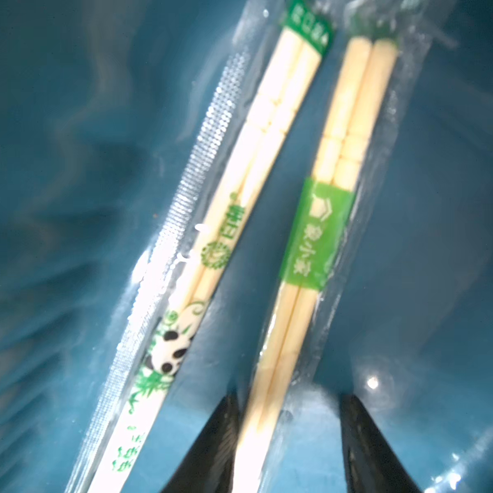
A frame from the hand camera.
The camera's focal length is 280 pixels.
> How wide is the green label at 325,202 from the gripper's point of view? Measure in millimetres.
13
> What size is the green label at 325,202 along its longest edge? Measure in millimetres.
27
